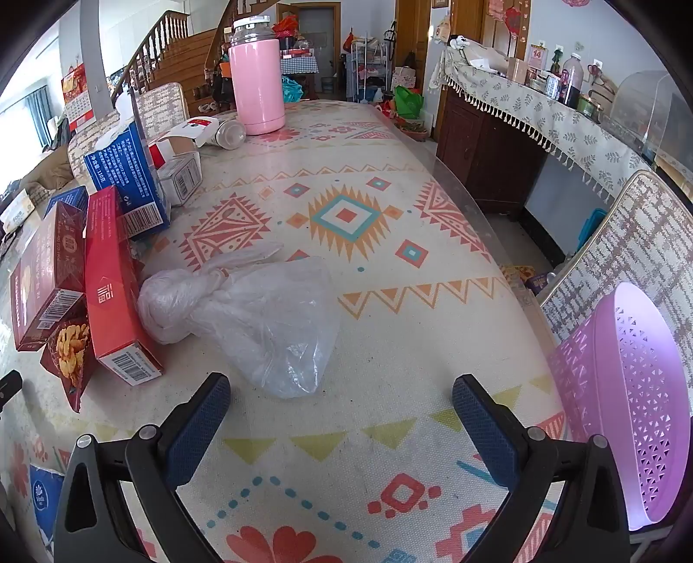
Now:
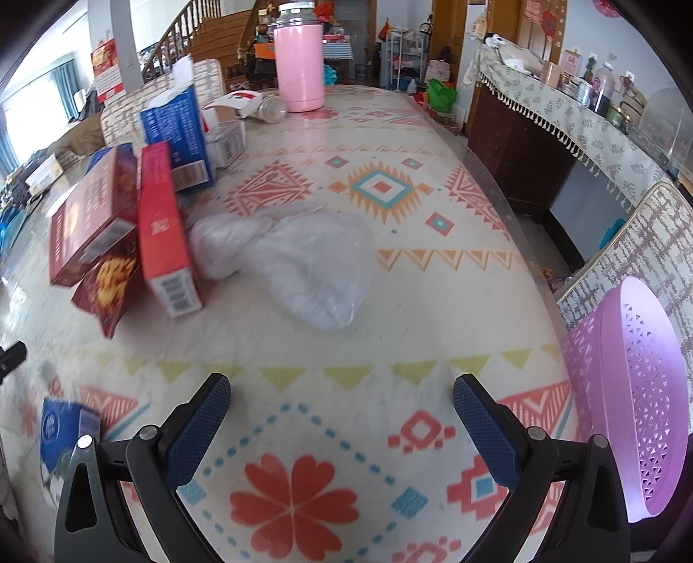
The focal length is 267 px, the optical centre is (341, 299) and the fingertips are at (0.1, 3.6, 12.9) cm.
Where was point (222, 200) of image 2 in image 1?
[177, 244]
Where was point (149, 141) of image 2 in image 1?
[98, 186]
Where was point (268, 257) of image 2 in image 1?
[219, 320]
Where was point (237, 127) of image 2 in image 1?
[191, 160]
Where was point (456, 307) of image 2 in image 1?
[435, 353]
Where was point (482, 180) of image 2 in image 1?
[456, 195]
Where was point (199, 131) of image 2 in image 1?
[147, 171]
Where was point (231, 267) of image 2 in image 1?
[184, 331]
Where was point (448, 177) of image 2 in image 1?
[419, 195]
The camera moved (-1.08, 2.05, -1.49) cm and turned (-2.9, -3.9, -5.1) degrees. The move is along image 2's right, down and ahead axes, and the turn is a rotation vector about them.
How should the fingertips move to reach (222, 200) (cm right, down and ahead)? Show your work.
Same point in image 1: (177, 244)
Lens distortion: too large to triangulate
Estimated depth ≈ 19.7 cm
Right of the camera ≈ -10.0 cm
Down from the camera ≈ -8.3 cm
From the fingertips = (right, down, depth) - fingertips = (-10.0, -8.3, 19.7) - (0.1, 3.6, 12.9) = (-10.1, -11.9, 6.8) cm
Would closing now pinch that exact spot? no
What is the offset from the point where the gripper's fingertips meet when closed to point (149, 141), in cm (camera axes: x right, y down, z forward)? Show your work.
Same point in image 1: (98, 186)
Lens distortion: too large to triangulate
Estimated depth ≈ 14.1 cm
Right of the camera ≈ -15.2 cm
Down from the camera ≈ -12.5 cm
From the fingertips = (right, down, depth) - fingertips = (-15.2, -12.5, 14.1) - (0.1, 3.6, 12.9) = (-15.3, -16.1, 1.2) cm
Would closing now pinch that exact spot? no
